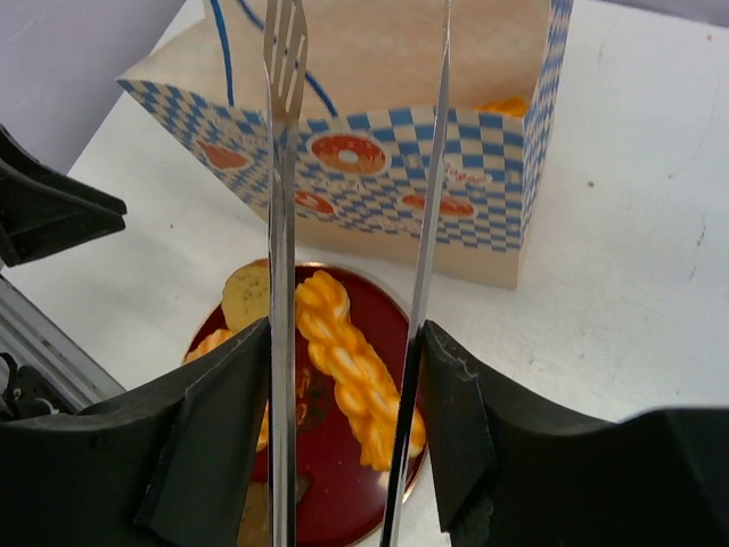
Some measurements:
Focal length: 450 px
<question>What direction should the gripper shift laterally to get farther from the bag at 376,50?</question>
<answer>left</answer>
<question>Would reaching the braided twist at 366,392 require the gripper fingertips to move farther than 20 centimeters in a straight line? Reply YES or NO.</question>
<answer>YES</answer>
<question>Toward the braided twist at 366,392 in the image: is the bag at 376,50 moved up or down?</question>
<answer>down</answer>
